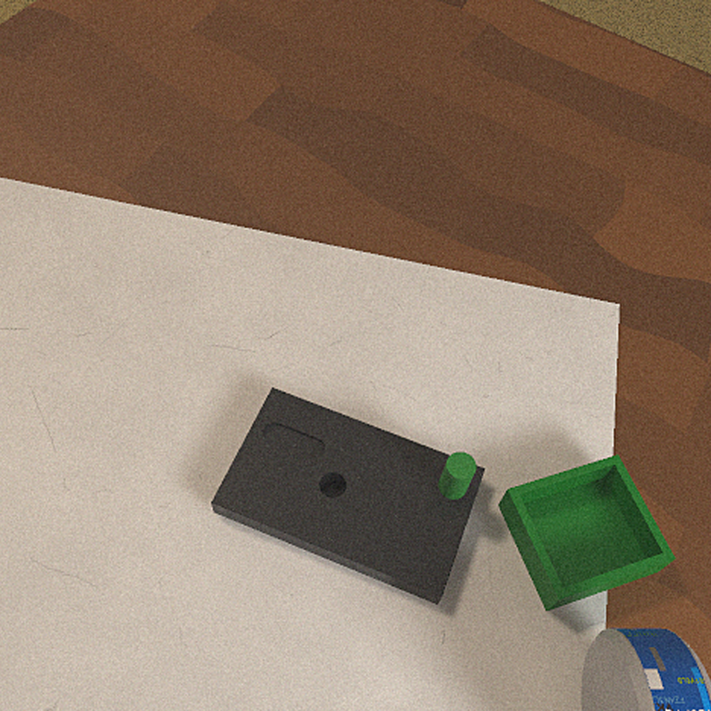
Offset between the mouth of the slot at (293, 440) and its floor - 0.3 centimetres
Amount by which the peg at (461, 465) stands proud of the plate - 2.9 centimetres
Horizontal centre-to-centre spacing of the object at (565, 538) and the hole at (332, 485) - 14.5 centimetres
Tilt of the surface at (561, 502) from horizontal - 1 degree
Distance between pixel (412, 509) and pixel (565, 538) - 9.1 centimetres
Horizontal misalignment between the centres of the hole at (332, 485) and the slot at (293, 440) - 3.6 centimetres
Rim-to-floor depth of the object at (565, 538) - 2.0 centimetres
